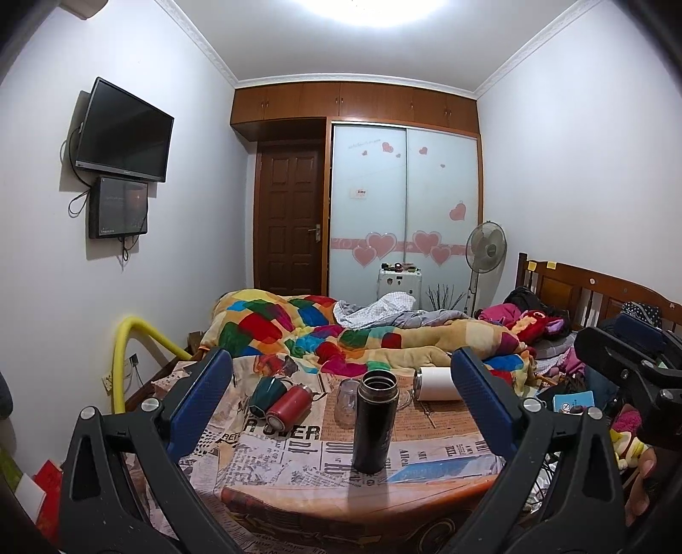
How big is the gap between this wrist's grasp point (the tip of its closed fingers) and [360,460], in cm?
37.3

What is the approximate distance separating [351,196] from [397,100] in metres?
1.135

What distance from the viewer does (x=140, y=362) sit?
1157mm

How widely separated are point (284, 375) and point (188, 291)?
4.840 ft

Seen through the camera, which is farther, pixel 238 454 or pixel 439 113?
pixel 439 113

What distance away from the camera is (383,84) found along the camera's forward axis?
213.5cm

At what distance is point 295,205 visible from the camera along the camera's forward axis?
9.893ft

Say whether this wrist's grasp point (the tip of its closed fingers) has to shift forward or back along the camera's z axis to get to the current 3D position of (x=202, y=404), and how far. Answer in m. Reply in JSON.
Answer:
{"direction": "back", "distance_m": 0.048}

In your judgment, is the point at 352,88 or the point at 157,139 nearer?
the point at 157,139

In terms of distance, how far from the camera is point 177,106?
1.303m

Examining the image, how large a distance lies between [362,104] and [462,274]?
6.478 ft

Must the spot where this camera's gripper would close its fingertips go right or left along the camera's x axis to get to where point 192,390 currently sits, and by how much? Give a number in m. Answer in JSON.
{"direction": "left", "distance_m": 0.055}

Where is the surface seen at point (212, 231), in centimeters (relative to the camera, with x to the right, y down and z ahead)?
(-118.8, -39.6, 217.8)

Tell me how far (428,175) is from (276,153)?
1.824m

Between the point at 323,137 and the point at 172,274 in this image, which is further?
the point at 323,137

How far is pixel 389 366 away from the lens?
912mm

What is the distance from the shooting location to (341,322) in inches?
51.43

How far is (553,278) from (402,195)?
1557 millimetres

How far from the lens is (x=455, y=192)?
2337mm

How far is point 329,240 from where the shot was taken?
8.097ft

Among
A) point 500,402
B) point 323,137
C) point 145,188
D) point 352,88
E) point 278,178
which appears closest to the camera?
point 500,402

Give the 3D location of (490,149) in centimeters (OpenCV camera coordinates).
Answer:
(145.9, -122.6, 205.8)

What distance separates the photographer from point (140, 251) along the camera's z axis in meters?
1.207

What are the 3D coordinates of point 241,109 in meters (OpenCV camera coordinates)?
(-1.041, -1.723, 2.199)

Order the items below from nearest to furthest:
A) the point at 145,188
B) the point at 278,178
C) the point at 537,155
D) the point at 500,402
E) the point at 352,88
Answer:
1. the point at 500,402
2. the point at 145,188
3. the point at 537,155
4. the point at 352,88
5. the point at 278,178

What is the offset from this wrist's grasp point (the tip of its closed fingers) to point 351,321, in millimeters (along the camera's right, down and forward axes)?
(50, 198, 1174)

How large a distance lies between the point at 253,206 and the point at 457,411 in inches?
120.63
